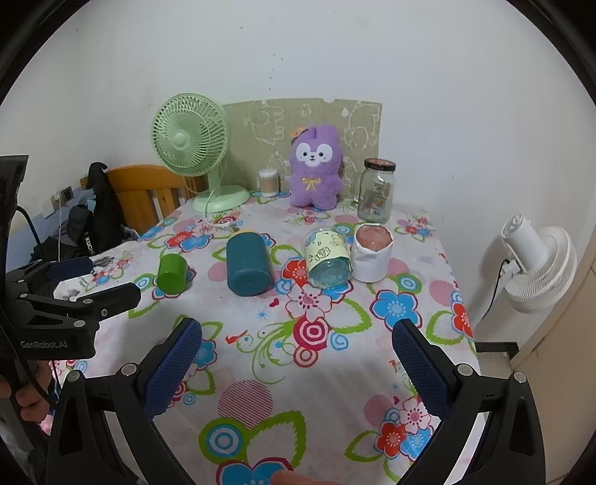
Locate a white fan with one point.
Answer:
(536,261)

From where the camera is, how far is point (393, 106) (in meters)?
0.466

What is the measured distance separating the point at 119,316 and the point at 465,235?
35.67 inches

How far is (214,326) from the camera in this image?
28.7cm

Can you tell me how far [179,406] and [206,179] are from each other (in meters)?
0.716

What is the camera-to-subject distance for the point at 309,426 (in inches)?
7.14

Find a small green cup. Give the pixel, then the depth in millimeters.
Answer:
(172, 275), 314 millimeters

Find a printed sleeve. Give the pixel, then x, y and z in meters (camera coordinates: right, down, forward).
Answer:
(326,254), at (0.041, 0.000, 0.315)

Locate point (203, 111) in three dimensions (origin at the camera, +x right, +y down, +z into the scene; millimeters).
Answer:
(-204, -315, 405)

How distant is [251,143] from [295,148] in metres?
0.165

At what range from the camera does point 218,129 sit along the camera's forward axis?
438 mm

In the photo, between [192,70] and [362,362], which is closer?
[362,362]

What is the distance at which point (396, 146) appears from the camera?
52.4 cm

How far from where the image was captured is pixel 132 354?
0.235m

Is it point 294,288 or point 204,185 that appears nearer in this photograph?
point 294,288

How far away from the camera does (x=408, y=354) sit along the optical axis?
8.8 centimetres

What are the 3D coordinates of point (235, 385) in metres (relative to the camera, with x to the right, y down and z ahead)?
(-0.068, 0.146, 0.218)

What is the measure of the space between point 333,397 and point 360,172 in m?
0.560

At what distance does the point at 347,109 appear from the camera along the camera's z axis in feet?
1.655

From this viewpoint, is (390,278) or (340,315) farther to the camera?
(390,278)
